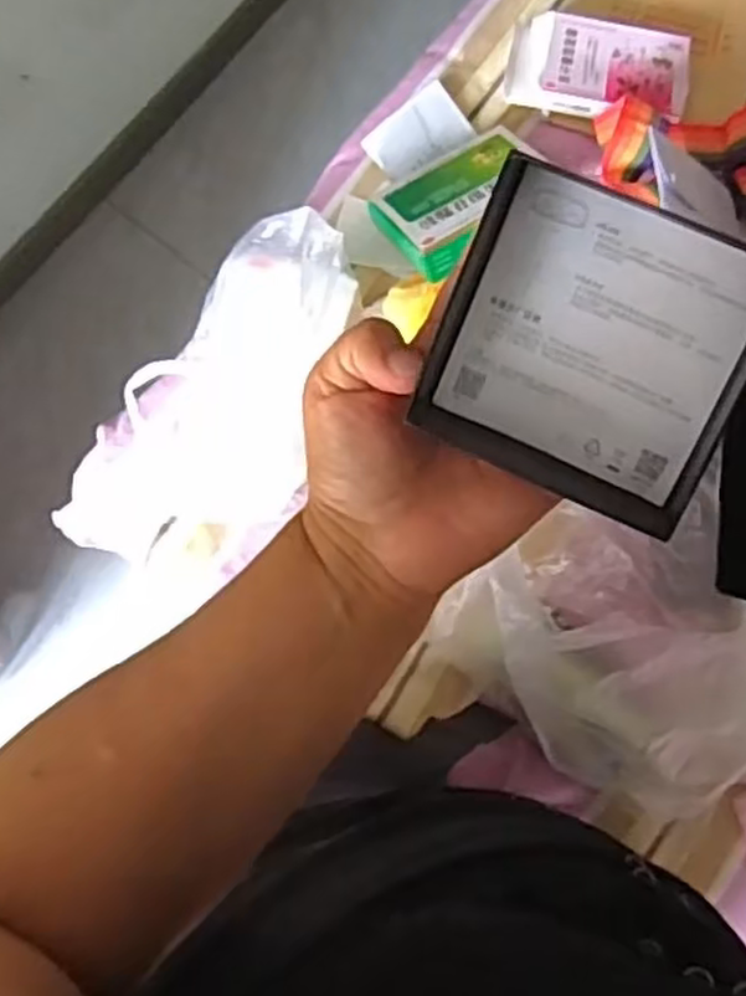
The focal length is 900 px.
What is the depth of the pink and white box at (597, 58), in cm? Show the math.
Opposite edges: (509, 55), (688, 88)
Real size ≈ 17.6 cm
Size in pixels = √((688 − 509)² + (88 − 55)²) = 182 px
Distance from the camera = focal length × real size / size in pixels = 900 × 17.6 / 182 = 87.0 cm
